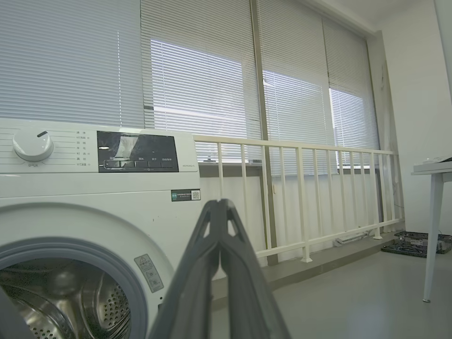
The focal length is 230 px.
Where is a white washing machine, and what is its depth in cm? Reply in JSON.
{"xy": [69, 197], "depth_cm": 38.4}
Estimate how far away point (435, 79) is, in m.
2.377
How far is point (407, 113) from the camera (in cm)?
257.9
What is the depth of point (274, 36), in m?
2.066
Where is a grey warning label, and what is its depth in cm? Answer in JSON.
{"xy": [145, 264], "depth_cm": 44.1}
